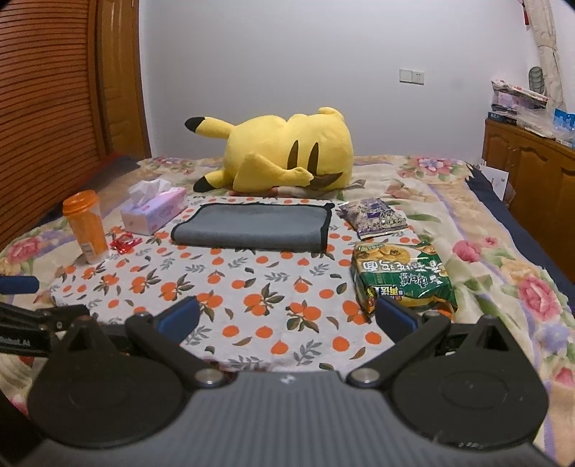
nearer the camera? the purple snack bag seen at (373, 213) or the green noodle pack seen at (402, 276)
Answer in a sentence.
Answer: Of the purple snack bag seen at (373, 213) and the green noodle pack seen at (402, 276), the lower depth value goes to the green noodle pack.
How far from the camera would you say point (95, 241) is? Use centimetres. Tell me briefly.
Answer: Measured from the camera, point (95, 241) is 41.9 centimetres away.
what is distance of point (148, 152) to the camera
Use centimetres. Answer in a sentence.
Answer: In this image, the depth of point (148, 152) is roughly 187.1 centimetres.
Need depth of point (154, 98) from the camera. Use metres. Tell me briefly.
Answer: The camera sees point (154, 98) at a depth of 1.719 metres.
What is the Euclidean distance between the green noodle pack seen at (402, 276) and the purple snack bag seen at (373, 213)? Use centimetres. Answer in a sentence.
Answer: The estimated distance from the purple snack bag seen at (373, 213) to the green noodle pack seen at (402, 276) is 21.6 centimetres.
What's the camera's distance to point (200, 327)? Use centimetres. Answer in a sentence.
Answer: From the viewpoint of this photo, point (200, 327) is 31.1 centimetres away.
